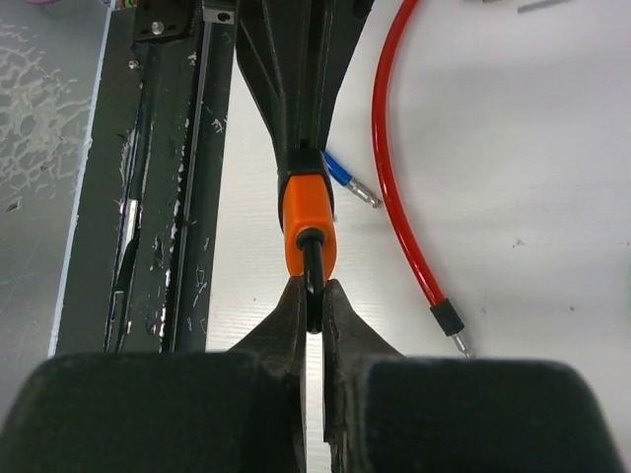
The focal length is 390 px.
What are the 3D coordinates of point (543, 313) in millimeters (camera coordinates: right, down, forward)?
(171, 55, 290)

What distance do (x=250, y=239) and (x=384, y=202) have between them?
12.6 centimetres

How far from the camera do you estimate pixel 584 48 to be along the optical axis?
1.055ft

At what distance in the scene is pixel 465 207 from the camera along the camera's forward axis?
12.59 inches

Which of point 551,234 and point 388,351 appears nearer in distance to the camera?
point 388,351

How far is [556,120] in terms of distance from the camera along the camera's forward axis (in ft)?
1.035

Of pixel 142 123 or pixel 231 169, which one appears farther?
pixel 142 123

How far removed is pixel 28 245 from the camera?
418mm

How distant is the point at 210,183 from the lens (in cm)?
39.6

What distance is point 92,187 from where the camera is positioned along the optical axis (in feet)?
1.349

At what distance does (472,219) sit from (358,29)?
0.684 ft

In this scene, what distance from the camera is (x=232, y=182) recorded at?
0.377 meters

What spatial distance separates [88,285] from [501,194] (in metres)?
0.400

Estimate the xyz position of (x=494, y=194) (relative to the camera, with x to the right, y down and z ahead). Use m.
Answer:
(0.144, -0.038, 0.316)

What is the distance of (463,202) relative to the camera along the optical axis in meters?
0.321

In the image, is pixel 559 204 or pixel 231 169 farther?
pixel 231 169

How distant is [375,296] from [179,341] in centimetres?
19.5

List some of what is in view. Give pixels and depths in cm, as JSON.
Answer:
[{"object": "dark metal shackle", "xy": [314, 264], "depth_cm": 13.6}]
